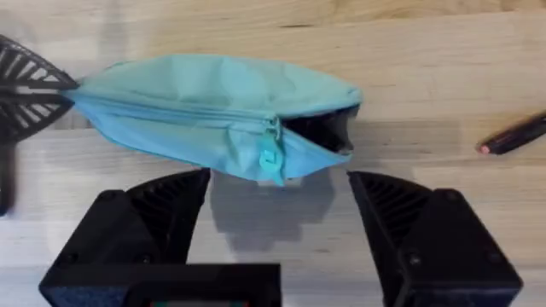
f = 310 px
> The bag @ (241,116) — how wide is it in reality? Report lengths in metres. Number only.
0.084
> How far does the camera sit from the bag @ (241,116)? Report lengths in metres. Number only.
0.223
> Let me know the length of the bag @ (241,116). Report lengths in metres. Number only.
0.194
